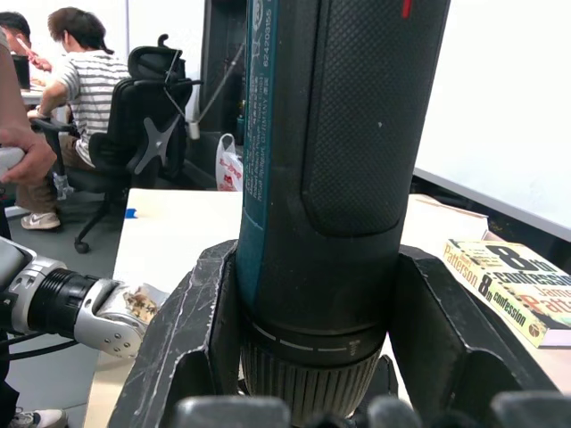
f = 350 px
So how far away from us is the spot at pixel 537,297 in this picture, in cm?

~49.4 cm.

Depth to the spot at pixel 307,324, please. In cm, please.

~7.2 cm.

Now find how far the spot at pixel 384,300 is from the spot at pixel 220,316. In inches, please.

~1.5 in.

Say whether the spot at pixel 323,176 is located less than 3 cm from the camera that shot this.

No.

